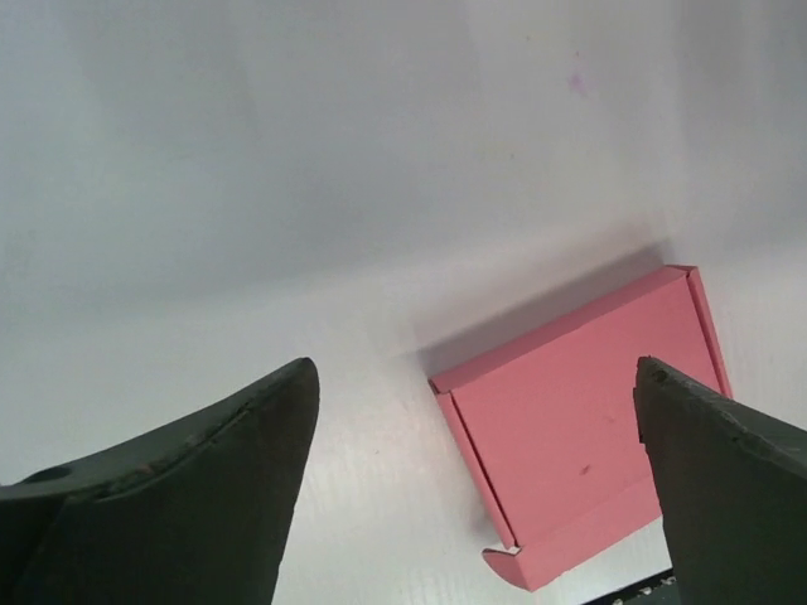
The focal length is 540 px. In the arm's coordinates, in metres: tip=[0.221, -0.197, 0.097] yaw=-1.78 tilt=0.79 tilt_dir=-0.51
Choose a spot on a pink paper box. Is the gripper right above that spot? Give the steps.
Pink paper box: at (535, 400)
Going straight down, the gripper lands at: (418, 319)
Offset right in the image: about 0.045 m
Offset up in the image: about -0.032 m
Image right, in the arm's axes = (cos(yaw), sin(yaw)) = (cos(-1.78), sin(-1.78)) = (-0.208, -0.978)
Image up, in the arm's axes = (-sin(yaw), cos(yaw)) = (0.978, -0.208)
Move = offset right * image right + offset up * image up = 0.045 * (-0.208, -0.978) + (-0.032) * (0.978, -0.208) = (-0.041, -0.037) m
Target = tip + move = (0.221, -0.197) + (-0.041, -0.037) = (0.180, -0.234) m
Length of the move = sqrt((-0.041)^2 + (-0.037)^2) = 0.055 m
Lined up (within 0.02 m)? 0.055 >= 0.02, so no
